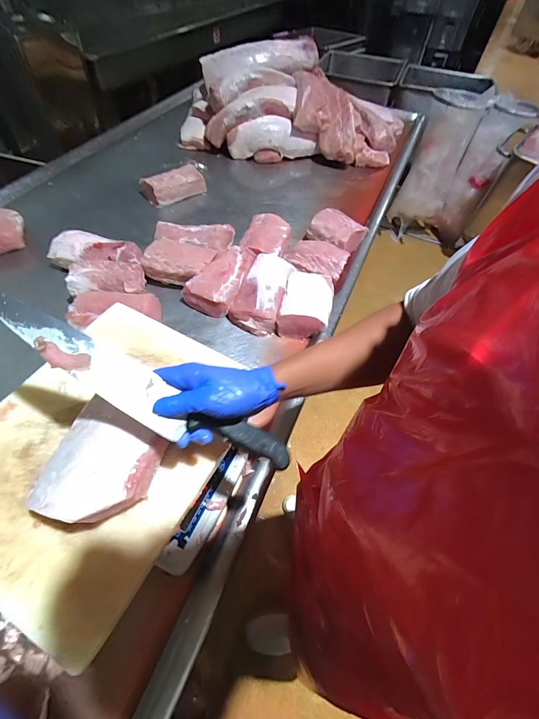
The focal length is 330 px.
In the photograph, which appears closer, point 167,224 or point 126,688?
point 126,688

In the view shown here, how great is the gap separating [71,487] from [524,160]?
8.528ft

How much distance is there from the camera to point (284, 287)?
31.48 inches

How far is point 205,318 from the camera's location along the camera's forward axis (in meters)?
0.80

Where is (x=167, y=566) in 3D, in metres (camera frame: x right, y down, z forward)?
(-0.142, 0.287, 0.451)

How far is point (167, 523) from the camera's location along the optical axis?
377 millimetres

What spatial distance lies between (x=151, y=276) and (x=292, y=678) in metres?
1.32

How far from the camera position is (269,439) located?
15.14 inches

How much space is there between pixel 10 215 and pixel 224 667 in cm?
154.5

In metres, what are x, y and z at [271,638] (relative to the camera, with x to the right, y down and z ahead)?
(0.006, 0.939, 1.094)

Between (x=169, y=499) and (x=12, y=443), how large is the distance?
224 mm

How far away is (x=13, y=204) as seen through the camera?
1068 millimetres

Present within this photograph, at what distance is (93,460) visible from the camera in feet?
1.19

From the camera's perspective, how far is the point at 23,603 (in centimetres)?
33.1

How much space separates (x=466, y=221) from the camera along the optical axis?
2.35 metres

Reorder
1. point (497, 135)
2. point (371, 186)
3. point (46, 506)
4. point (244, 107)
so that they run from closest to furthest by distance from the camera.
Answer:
point (46, 506), point (244, 107), point (371, 186), point (497, 135)

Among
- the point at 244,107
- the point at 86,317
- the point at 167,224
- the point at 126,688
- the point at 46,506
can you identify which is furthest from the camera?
the point at 244,107

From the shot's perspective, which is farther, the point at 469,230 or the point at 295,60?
the point at 469,230

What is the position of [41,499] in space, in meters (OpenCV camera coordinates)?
(-0.241, 0.148, 0.343)

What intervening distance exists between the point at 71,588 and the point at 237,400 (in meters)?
0.26

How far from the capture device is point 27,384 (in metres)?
0.47

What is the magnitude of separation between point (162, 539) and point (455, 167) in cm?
265.5
